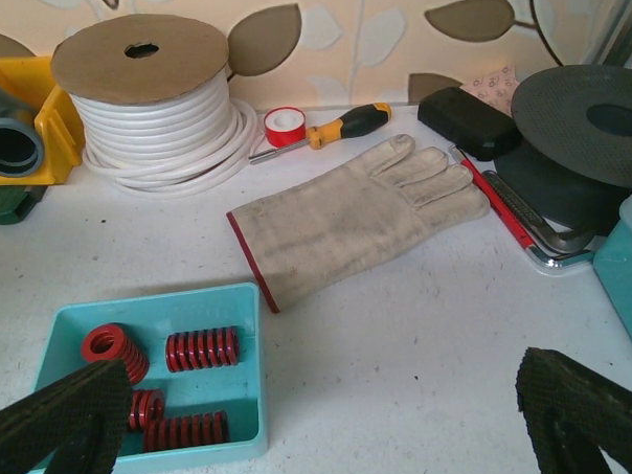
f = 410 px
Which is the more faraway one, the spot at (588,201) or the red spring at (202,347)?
The spot at (588,201) is deeper.
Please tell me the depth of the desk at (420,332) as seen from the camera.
Roughly 33.8 centimeters from the viewpoint.
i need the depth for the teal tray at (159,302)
Somewhere near 29.0 centimeters.
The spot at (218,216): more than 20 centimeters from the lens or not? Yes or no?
yes
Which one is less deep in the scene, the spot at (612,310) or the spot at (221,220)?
The spot at (612,310) is nearer the lens.
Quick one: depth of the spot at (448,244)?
39.4 centimeters from the camera.
